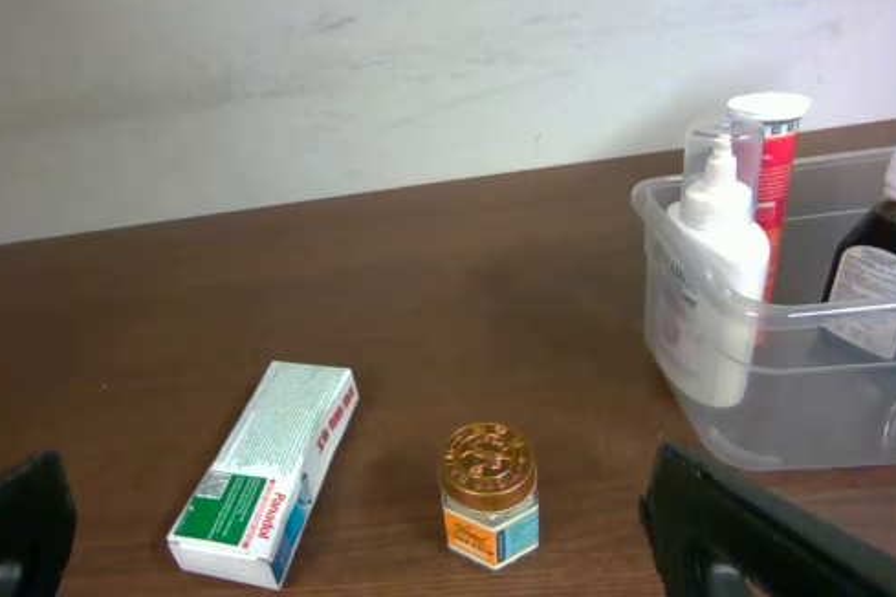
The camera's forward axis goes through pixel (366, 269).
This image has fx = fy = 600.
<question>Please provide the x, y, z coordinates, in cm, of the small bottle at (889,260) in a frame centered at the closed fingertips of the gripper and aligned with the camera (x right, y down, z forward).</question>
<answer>[22.6, -3.7, 15.7]</answer>
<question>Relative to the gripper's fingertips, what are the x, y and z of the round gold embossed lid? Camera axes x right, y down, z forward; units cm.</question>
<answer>[5.1, 4.5, 14.8]</answer>
